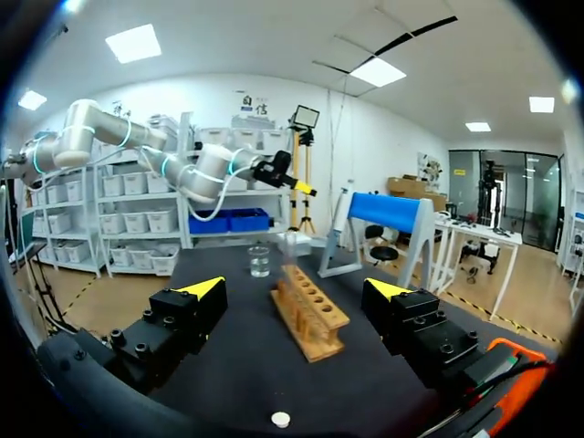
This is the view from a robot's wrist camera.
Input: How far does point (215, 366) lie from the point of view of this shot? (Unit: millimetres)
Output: 226
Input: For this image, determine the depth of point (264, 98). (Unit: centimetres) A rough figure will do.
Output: 233
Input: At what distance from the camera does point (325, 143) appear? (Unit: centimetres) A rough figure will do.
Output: 276
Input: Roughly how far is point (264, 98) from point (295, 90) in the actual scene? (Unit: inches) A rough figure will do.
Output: 20
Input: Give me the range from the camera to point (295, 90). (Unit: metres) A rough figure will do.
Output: 2.47
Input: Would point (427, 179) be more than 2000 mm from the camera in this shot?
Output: Yes.
